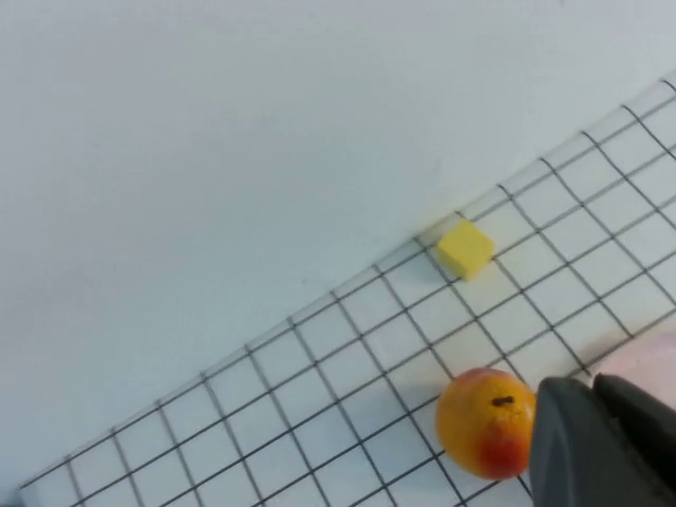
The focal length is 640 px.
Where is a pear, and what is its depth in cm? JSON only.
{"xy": [484, 419], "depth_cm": 48.0}
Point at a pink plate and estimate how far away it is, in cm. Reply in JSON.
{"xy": [649, 363], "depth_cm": 54.2}
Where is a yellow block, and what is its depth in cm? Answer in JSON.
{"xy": [464, 249], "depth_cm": 59.5}
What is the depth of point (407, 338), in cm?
60.7
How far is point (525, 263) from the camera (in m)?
0.607
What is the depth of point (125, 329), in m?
0.492
